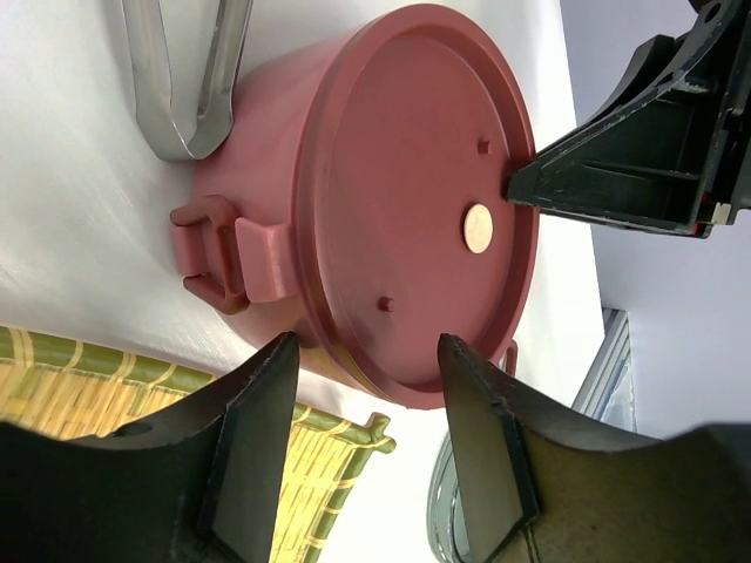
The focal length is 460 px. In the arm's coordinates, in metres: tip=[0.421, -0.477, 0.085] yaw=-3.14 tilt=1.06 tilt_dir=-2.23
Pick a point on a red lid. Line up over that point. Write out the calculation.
Red lid: pixel (418, 129)
Going straight down, the gripper lands at: (371, 345)
Offset right in the image: about 0.023 m
Offset up in the image: about 0.073 m
Image right, in the arm's axes = (cos(yaw), sin(yaw)) = (cos(-3.14), sin(-3.14)) = (-1.000, -0.002)
Image up, in the arm's axes = (-sin(yaw), cos(yaw)) = (0.002, -1.000)
Move = offset right * image right + offset up * image up = 0.023 * (-1.000, -0.002) + 0.073 * (0.002, -1.000) = (-0.023, -0.073) m
Target = tip + move = (0.421, -0.477) + (-0.023, -0.073) = (0.398, -0.550) m
Length of the move = sqrt((-0.023)^2 + (-0.073)^2) = 0.077 m
Lined up before moving (within 0.02 m)? 0.077 >= 0.02, so no
